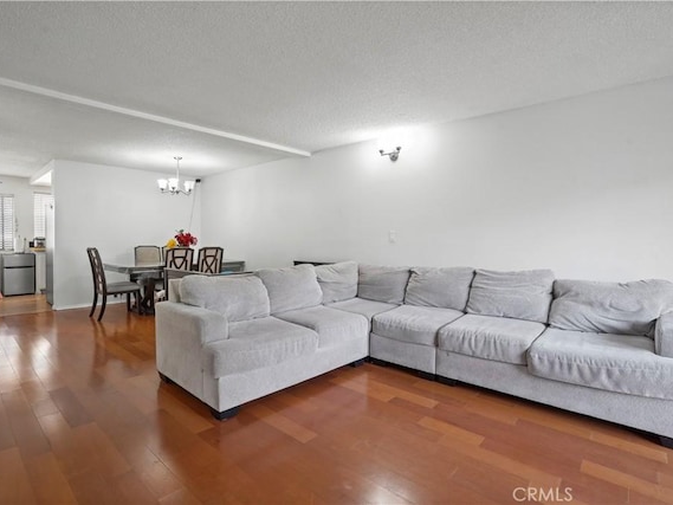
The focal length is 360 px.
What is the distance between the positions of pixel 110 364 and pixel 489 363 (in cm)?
326

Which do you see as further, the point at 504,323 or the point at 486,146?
the point at 486,146

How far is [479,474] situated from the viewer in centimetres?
177

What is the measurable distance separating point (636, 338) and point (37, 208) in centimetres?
1014

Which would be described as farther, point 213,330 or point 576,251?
point 576,251

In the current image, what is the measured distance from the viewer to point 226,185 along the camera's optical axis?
22.2ft

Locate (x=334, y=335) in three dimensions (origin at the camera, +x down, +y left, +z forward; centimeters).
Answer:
(68, 2, 294)

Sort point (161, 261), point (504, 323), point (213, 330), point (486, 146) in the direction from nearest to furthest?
point (213, 330), point (504, 323), point (486, 146), point (161, 261)

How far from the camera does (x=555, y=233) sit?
10.7 ft

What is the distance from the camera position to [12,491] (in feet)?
5.29

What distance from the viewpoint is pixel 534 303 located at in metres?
2.98

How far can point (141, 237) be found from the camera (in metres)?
6.57

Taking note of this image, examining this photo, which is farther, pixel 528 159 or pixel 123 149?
pixel 123 149

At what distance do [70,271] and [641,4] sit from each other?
7.25 metres

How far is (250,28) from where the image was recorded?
2117mm

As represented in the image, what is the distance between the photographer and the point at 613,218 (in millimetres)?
2986

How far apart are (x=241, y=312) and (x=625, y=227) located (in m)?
3.23

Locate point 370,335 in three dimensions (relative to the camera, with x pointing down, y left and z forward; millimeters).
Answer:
(777, -320, 3333)

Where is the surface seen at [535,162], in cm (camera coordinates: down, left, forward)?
(-84, -186, 335)

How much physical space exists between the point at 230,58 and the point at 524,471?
3058mm

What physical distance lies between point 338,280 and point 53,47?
2.97 m

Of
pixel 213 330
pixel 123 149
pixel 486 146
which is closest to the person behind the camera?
pixel 213 330

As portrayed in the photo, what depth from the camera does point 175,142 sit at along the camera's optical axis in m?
4.61
